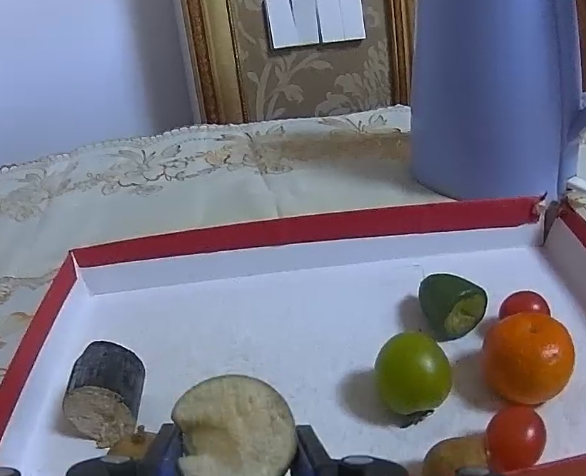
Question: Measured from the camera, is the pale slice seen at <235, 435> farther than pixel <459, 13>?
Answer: No

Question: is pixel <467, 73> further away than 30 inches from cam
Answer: No

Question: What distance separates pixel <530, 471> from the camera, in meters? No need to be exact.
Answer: 0.16 meters

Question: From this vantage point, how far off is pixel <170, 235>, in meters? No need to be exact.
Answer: 0.32 meters

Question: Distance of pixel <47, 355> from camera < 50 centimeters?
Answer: Yes

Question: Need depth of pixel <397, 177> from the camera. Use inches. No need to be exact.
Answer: 18 inches

